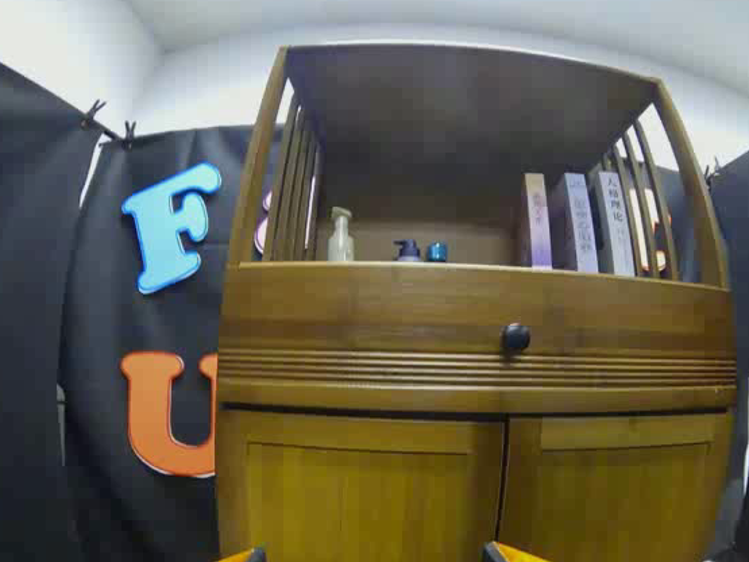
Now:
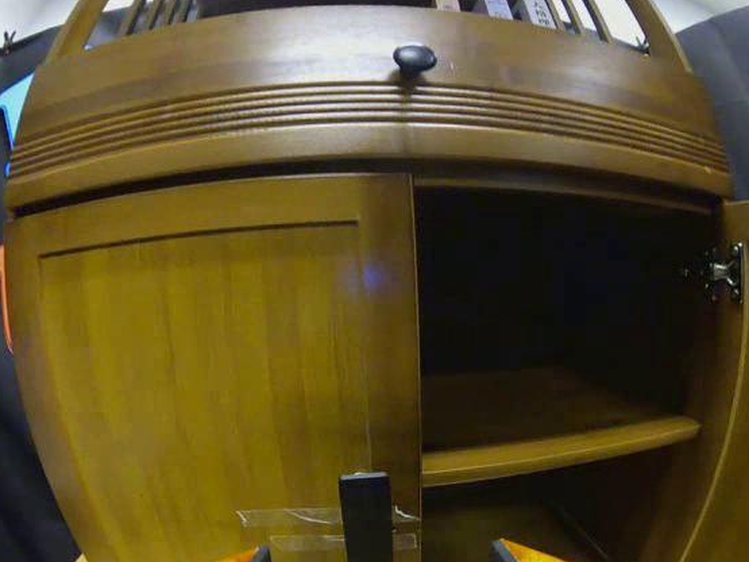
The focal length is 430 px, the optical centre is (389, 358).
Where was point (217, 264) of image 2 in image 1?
[379, 471]
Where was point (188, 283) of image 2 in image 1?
[358, 480]
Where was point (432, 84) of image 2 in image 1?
[524, 353]
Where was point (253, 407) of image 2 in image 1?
[387, 555]
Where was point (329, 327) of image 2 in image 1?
[444, 513]
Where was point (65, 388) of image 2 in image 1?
[253, 530]
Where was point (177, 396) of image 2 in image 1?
[338, 545]
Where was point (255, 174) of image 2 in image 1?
[407, 416]
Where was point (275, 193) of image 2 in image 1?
[420, 432]
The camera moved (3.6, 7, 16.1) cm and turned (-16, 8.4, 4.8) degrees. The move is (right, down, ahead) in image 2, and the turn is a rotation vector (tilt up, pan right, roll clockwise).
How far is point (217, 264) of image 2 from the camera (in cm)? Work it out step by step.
Same point in image 1: (379, 471)
Lens distortion: too large to triangulate
Depth ~ 22.1 cm
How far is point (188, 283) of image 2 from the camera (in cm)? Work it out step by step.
Same point in image 1: (358, 480)
Lens distortion: too large to triangulate
Depth ~ 22.0 cm
